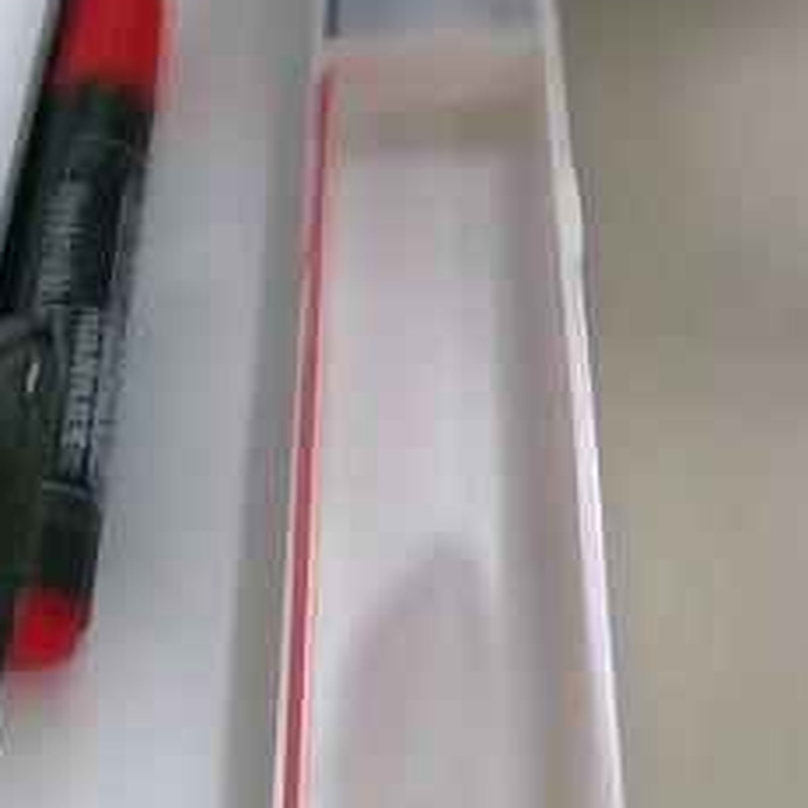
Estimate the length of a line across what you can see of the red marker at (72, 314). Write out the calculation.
Real size ≈ 1.6 cm
Endpoints: (1, 306), (126, 321)
Size in the image = √((126 − 1)² + (321 − 306)²) = 126 px
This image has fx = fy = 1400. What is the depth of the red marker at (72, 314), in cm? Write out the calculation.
Distance from the camera = focal length × real size ÷ size in the image = 1400 × 1.6 ÷ 126 = 17.8 cm
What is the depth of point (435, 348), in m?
0.186
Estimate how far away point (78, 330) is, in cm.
17.9
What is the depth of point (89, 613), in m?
0.164
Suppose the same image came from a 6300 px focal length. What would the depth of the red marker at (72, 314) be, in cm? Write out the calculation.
Distance from the camera = focal length × real size ÷ size in the image = 6300 × 1.6 ÷ 126 = 80.0 cm
